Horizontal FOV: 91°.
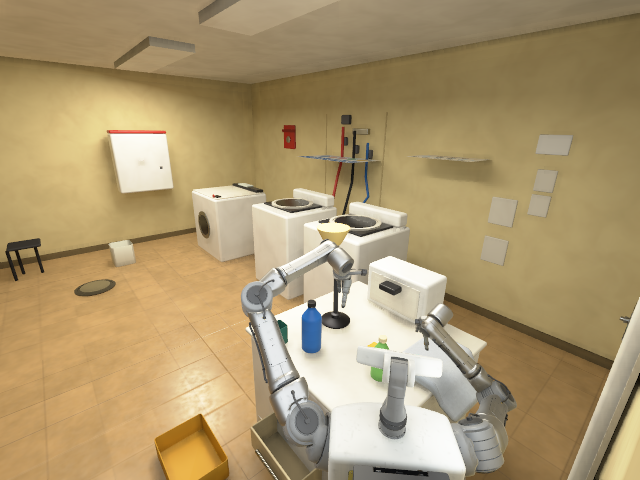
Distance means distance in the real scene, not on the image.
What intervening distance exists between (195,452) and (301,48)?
373.9 cm

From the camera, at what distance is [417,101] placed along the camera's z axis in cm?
365.8

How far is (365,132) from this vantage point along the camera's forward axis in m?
4.25

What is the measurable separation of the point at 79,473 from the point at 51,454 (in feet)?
0.93

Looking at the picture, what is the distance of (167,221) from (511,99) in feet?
18.26

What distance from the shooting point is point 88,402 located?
237.7 centimetres

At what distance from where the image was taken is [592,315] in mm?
2816

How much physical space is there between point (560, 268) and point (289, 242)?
2.66 meters

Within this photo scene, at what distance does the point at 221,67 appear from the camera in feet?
14.98

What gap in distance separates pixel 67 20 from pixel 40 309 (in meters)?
2.96

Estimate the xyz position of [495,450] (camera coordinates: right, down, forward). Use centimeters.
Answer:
(44.2, 53.1, 79.7)

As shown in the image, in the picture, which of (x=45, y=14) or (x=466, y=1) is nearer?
(x=466, y=1)

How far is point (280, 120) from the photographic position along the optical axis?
5.74 m

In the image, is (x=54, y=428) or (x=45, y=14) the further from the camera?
(x=45, y=14)

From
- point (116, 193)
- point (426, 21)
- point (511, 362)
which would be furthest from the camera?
point (116, 193)

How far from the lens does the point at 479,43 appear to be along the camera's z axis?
3054 mm

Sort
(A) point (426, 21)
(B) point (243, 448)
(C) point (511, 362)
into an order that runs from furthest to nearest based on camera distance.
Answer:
(C) point (511, 362), (A) point (426, 21), (B) point (243, 448)

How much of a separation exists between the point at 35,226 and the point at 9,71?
2081 mm

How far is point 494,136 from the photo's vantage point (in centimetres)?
312.1

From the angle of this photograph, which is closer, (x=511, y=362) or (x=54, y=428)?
(x=54, y=428)

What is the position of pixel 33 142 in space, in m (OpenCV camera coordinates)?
(-4.021, -1.368, 4.439)

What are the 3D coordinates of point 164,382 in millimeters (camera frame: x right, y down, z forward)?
(-1266, 1160, 2574)

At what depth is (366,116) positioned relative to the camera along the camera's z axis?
425.6 centimetres
